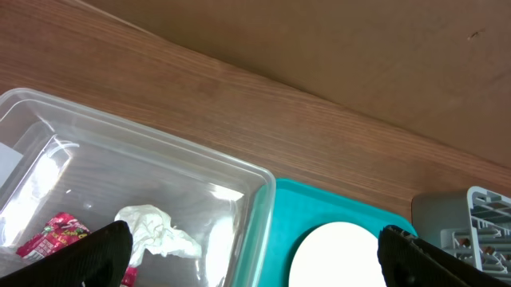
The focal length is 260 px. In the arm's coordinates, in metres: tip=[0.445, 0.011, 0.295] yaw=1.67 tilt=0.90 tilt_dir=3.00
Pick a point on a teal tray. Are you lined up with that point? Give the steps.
Teal tray: pixel (307, 207)
Where the gripper would land, going straight down: (194, 249)
Gap right in the image ≈ 0.180 m
Gap up in the image ≈ 0.068 m
Image right, in the arm's axes = (cos(yaw), sin(yaw)) = (cos(1.67), sin(1.67)) = (-0.099, 0.995)
Image up, in the arm's axes = (-sin(yaw), cos(yaw)) = (-0.995, -0.099)
Move = gap right * image right + gap up * image up = 0.180 * (-0.099, 0.995) + 0.068 * (-0.995, -0.099) = (-0.085, 0.172) m
Goal = tip + move = (0.445, 0.011) + (-0.085, 0.172) = (0.360, 0.183) m
Length of the move = sqrt((-0.085)^2 + 0.172^2) = 0.192 m
Lined up (within 0.02 m)? 0.192 >= 0.02, so no
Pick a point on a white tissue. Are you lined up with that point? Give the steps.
White tissue: pixel (165, 240)
Where the gripper would land, going straight down: (194, 249)
Gap right in the image ≈ -0.037 m
Gap up in the image ≈ 0.010 m
Image right, in the arm's axes = (cos(yaw), sin(yaw)) = (cos(1.67), sin(1.67)) = (-0.099, 0.995)
Image up, in the arm's axes = (-sin(yaw), cos(yaw)) = (-0.995, -0.099)
Move = gap right * image right + gap up * image up = -0.037 * (-0.099, 0.995) + 0.010 * (-0.995, -0.099) = (-0.006, -0.038) m
Goal = tip + move = (0.445, 0.011) + (-0.006, -0.038) = (0.439, -0.027) m
Length of the move = sqrt((-0.006)^2 + (-0.038)^2) = 0.038 m
Lined up (within 0.02 m)? 0.038 >= 0.02, so no
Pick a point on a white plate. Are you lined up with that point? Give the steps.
White plate: pixel (336, 256)
Where the gripper would land, going straight down: (194, 249)
Gap right in the image ≈ 0.224 m
Gap up in the image ≈ -0.007 m
Image right, in the arm's axes = (cos(yaw), sin(yaw)) = (cos(1.67), sin(1.67)) = (-0.099, 0.995)
Image up, in the arm's axes = (-sin(yaw), cos(yaw)) = (-0.995, -0.099)
Move = gap right * image right + gap up * image up = 0.224 * (-0.099, 0.995) + (-0.007) * (-0.995, -0.099) = (-0.015, 0.224) m
Goal = tip + move = (0.445, 0.011) + (-0.015, 0.224) = (0.430, 0.235) m
Length of the move = sqrt((-0.015)^2 + 0.224^2) = 0.225 m
Lined up (within 0.02 m)? 0.225 >= 0.02, so no
